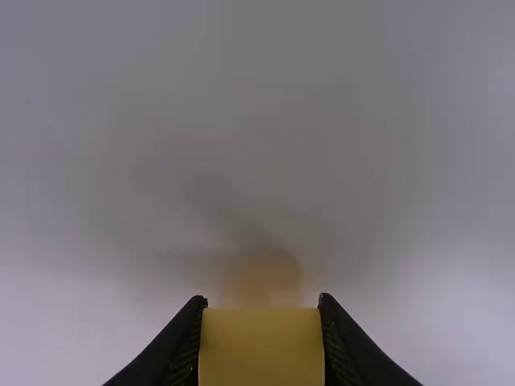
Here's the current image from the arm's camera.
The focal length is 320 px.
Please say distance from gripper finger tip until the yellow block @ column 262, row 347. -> Something like 0.014 meters.
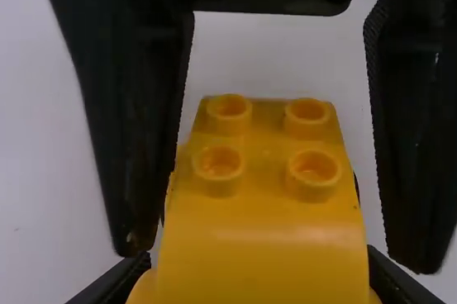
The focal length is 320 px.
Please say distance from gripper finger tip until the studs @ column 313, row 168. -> Something like 0.049 meters.
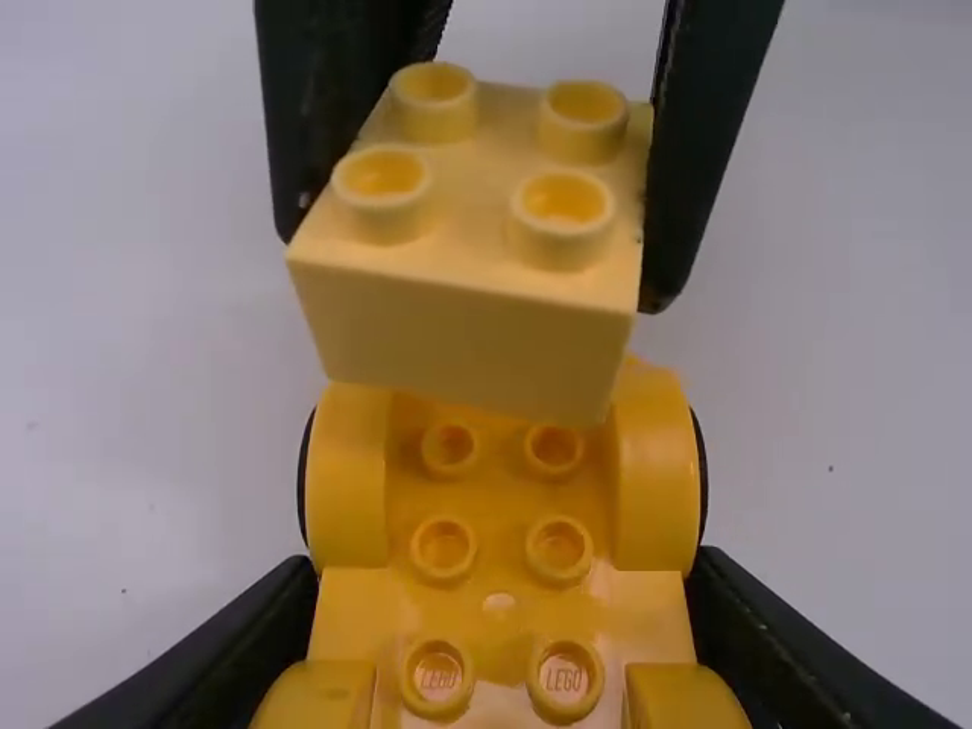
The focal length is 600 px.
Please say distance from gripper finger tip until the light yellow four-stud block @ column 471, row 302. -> Something like 0.058 meters.
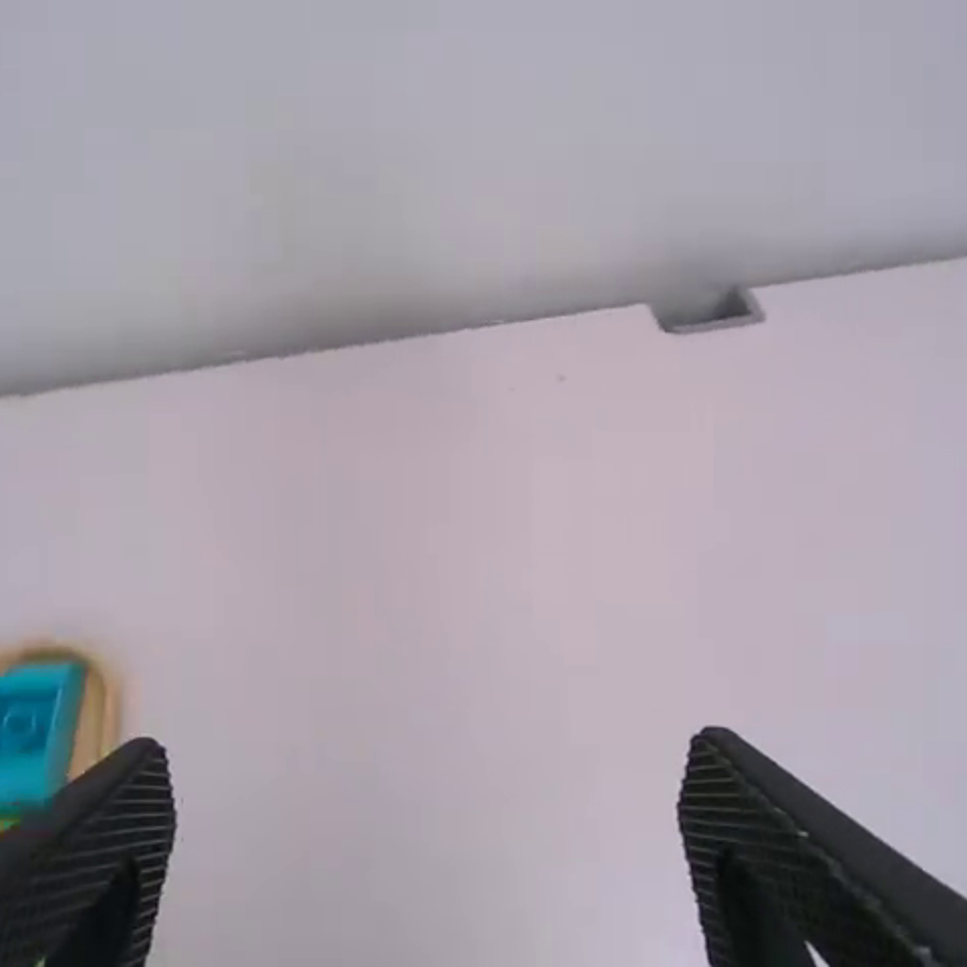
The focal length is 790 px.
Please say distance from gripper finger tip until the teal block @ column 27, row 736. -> Something like 0.278 meters.
